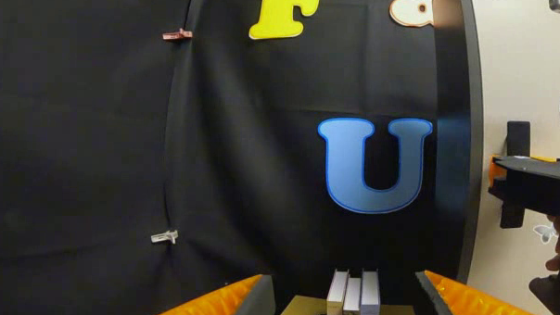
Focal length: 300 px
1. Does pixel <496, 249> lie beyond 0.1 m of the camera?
yes
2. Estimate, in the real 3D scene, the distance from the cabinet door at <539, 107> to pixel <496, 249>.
0.217 m
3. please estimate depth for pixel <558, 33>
0.229 m
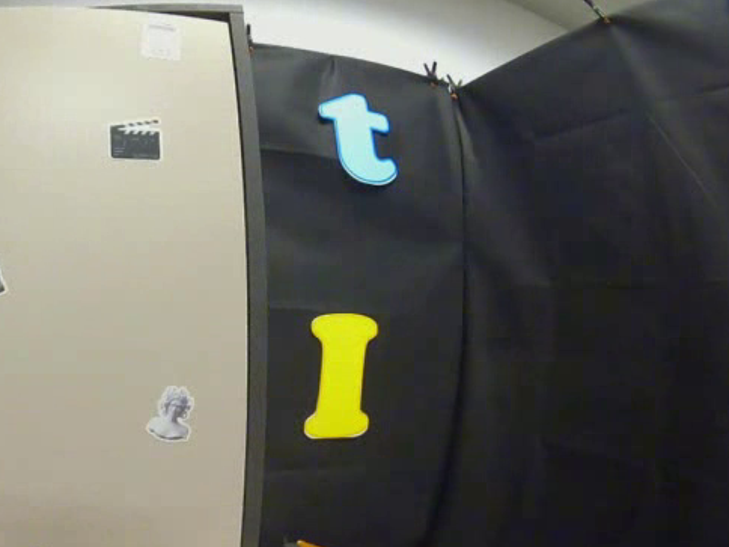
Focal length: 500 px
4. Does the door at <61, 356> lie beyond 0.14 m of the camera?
no
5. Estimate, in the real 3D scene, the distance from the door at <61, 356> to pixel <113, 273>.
0.023 m
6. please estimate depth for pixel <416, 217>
0.338 m
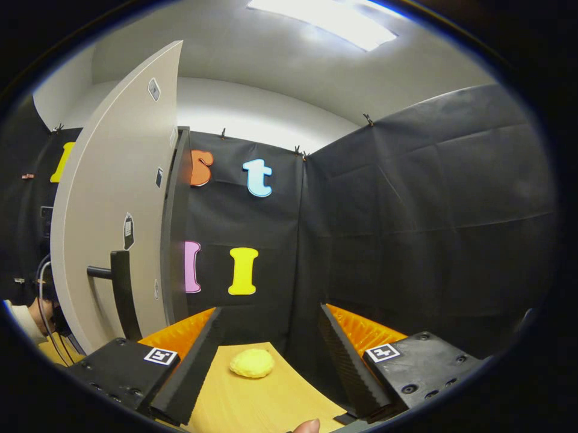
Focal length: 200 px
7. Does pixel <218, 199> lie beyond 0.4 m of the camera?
no
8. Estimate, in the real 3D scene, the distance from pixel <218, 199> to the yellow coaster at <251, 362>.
0.254 m
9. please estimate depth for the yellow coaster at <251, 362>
0.129 m
